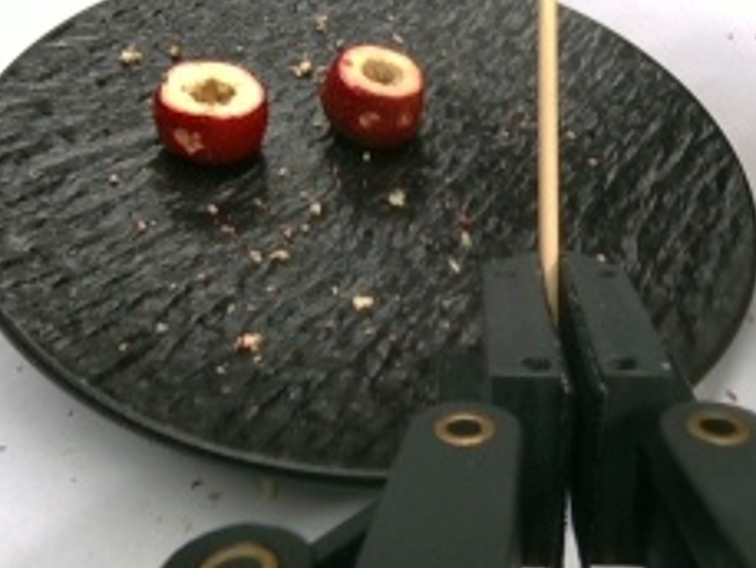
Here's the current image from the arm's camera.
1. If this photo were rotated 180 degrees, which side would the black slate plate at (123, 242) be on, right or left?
right
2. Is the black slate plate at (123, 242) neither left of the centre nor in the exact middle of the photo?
no
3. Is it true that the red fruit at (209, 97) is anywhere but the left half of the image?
no
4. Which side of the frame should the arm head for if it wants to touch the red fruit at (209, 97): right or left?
left
